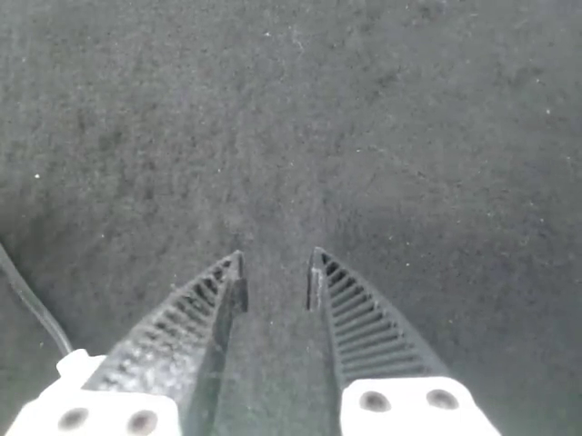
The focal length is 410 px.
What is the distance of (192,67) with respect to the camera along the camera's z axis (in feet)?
0.631

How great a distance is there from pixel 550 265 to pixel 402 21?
11.8 centimetres

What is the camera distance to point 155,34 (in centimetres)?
19.9

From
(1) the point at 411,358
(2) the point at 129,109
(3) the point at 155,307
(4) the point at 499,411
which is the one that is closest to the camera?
(1) the point at 411,358

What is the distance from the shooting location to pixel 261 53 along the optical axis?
189 millimetres

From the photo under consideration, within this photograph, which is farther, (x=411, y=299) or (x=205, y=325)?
(x=411, y=299)

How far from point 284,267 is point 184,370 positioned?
0.085 meters

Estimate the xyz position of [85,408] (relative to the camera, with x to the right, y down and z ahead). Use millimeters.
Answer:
(-36, 35, 74)

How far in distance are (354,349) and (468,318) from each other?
0.082 meters

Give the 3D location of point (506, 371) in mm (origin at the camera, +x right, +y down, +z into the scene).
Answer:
(80, 58, 149)

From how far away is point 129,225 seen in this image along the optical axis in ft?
0.593

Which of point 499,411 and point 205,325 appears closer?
point 205,325

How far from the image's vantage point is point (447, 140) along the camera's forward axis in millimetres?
169

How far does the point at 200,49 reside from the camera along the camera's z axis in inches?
7.63

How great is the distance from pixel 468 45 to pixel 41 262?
208mm

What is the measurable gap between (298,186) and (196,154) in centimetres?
4.8

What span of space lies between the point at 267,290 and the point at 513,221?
9.9cm

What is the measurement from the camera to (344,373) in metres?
0.086

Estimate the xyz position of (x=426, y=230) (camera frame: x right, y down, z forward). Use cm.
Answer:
(5.5, 0.7, 16.3)

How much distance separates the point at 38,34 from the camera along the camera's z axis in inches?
8.21

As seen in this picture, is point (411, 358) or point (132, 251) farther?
point (132, 251)

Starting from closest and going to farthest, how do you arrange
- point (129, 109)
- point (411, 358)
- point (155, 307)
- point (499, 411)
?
point (411, 358), point (499, 411), point (155, 307), point (129, 109)

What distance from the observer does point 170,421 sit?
0.072m
